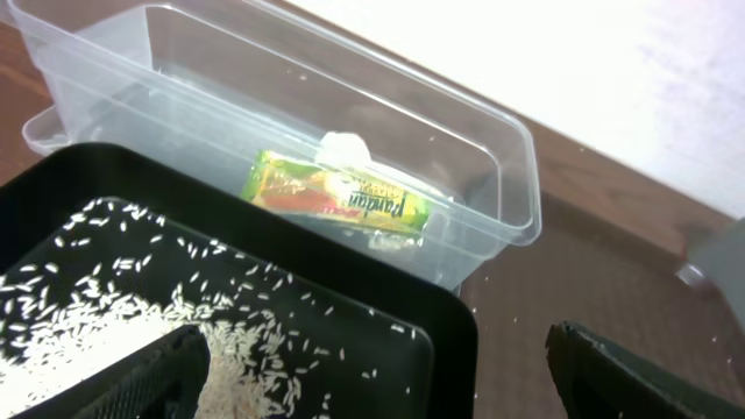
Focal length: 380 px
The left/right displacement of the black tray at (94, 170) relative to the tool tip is 179 millimeters left.
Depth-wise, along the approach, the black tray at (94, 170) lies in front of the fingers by 154 millimeters.
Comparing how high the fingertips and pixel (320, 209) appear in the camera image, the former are lower.
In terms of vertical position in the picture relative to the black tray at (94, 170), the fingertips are further down.
